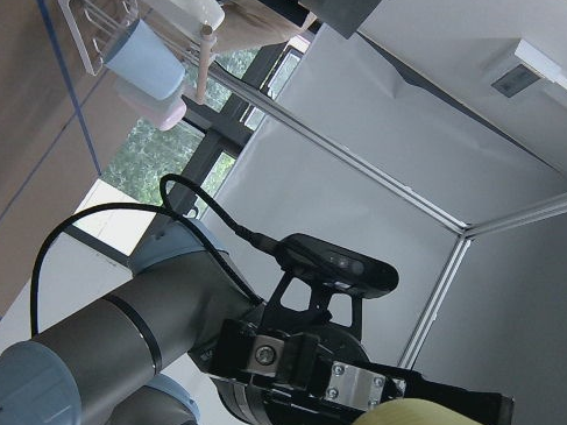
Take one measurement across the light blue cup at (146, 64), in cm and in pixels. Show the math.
Real size: about 6.5 cm
Opposite edges: (132, 84), (163, 43)
Apparent size = sqrt((163 - 132)^2 + (84 - 43)^2) = 51 px
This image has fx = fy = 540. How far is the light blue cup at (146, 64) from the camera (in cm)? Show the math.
Distance from the camera = focal length * real size / apparent size = 540 * 6.5 / 51 = 68.8 cm
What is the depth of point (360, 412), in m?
0.298
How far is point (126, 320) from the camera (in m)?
0.394
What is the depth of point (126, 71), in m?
0.680
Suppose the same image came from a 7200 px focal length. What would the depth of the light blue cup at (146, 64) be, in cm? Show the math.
Distance from the camera = focal length * real size / apparent size = 7200 * 6.5 / 51 = 917.6 cm
